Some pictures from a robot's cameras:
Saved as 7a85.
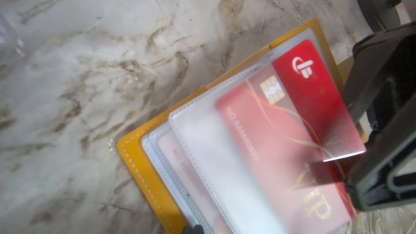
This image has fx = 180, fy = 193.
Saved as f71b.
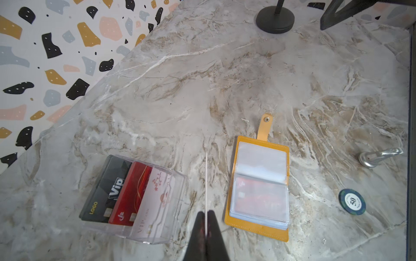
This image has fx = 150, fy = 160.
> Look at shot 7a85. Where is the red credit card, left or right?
right
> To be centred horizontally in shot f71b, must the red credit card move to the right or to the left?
right
